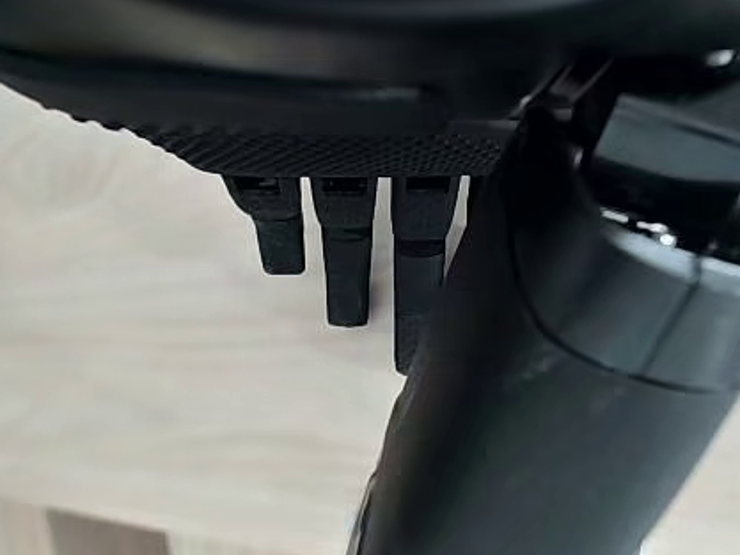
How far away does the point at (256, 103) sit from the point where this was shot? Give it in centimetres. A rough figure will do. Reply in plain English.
It's 6 cm away.
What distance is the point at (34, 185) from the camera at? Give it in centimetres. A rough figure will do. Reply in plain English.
Depth: 26 cm.
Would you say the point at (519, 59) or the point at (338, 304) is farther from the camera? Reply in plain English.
That's the point at (338, 304).
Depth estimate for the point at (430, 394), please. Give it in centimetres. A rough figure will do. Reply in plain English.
Roughly 7 cm.
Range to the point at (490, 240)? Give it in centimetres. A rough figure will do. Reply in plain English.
I'd estimate 6 cm.
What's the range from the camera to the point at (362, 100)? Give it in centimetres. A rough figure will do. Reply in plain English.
6 cm from the camera.
